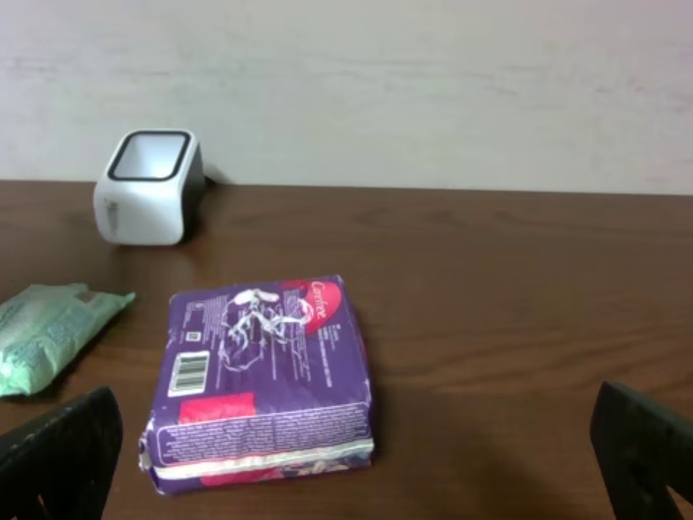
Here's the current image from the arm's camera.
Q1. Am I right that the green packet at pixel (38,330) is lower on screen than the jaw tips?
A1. no

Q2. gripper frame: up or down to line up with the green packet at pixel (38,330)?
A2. down

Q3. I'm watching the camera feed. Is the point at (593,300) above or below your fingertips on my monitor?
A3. above

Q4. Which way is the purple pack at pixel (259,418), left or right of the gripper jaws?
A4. left

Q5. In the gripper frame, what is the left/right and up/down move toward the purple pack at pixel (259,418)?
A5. 4.3 cm to the left, then 8.9 cm down

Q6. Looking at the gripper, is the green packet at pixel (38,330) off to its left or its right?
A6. left

